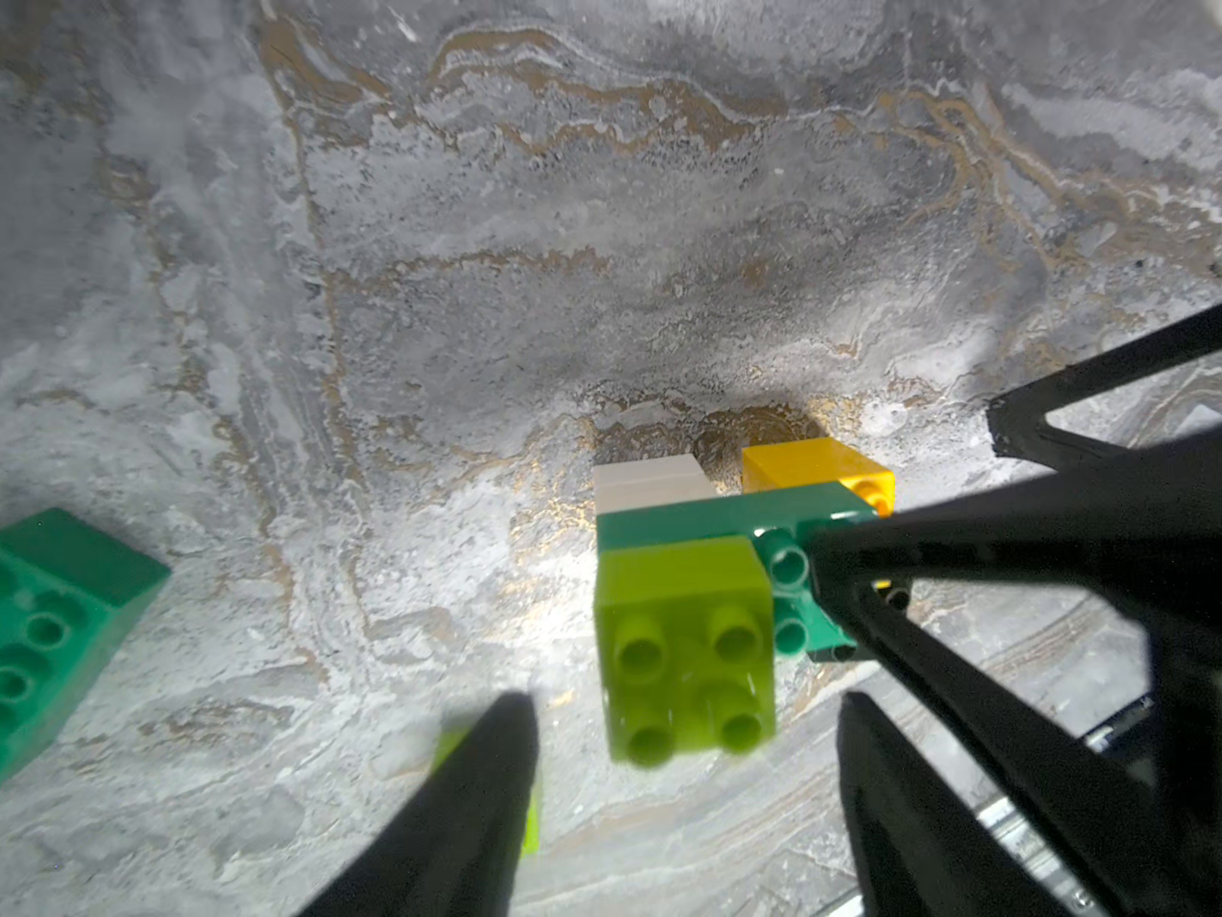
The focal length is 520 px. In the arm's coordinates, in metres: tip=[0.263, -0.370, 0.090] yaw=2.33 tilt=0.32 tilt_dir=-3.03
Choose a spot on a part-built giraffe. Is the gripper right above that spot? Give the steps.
Part-built giraffe: at (682, 571)
Going straight down, the gripper lands at: (688, 728)
Gap right in the picture ≈ 0.000 m
Gap up in the picture ≈ 0.028 m
Picture right, in the arm's axes = (cos(yaw), sin(yaw)) = (cos(2.33), sin(2.33)) = (-0.688, 0.725)
Picture up, in the arm's axes = (-sin(yaw), cos(yaw)) = (-0.725, -0.688)
Move = gap right · picture right + gap up · picture up = 0.000 · (-0.688, 0.725) + 0.028 · (-0.725, -0.688) = (-0.020, -0.019) m
Target = tip + move = (0.263, -0.370) + (-0.020, -0.019) = (0.243, -0.389) m
Distance to move = √((-0.020)² + (-0.019)²) = 0.028 m
Lined up (within 0.02 m)? 0.028 ≥ 0.02, so no
